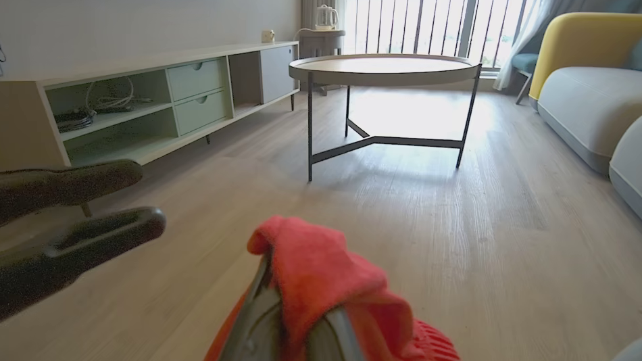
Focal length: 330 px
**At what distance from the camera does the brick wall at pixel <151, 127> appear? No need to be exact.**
No brick wall in view, so I can't say.

